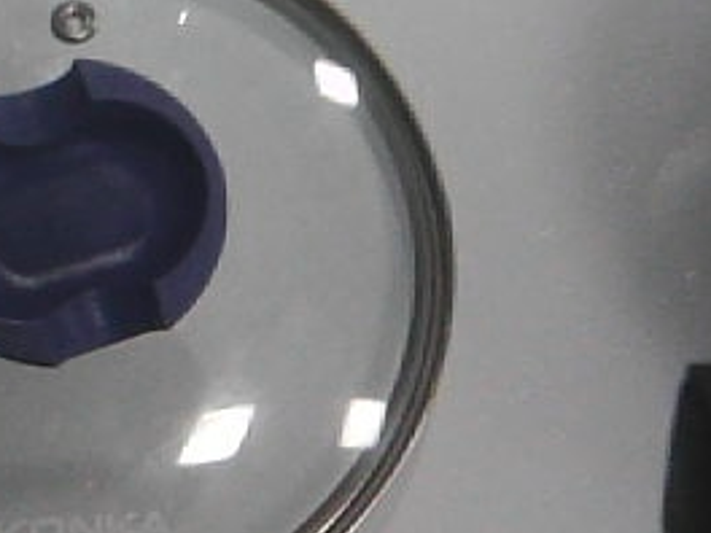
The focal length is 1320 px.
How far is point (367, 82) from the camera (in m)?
0.333
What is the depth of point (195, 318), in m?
0.312
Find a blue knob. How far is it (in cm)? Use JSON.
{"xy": [65, 208], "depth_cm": 26.1}
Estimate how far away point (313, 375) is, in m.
0.311
